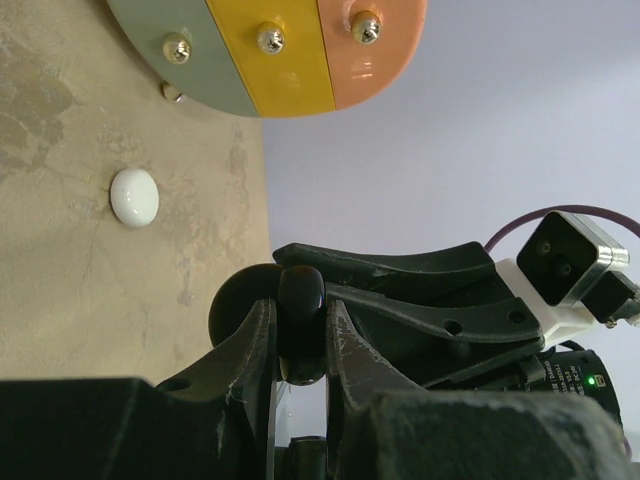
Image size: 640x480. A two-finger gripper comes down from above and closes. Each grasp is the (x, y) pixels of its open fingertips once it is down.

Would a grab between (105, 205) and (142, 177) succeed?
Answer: Yes

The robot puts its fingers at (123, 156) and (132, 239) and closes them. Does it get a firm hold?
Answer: Yes

